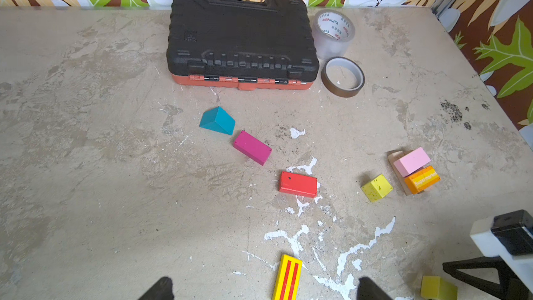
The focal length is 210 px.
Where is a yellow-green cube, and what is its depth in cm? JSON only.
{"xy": [377, 188], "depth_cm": 34.0}
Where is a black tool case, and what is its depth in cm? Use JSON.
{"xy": [244, 40], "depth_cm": 37.0}
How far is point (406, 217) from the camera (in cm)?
36.3
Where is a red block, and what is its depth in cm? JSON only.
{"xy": [298, 184], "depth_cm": 33.6}
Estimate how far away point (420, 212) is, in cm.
37.2
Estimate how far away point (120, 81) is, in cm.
37.0
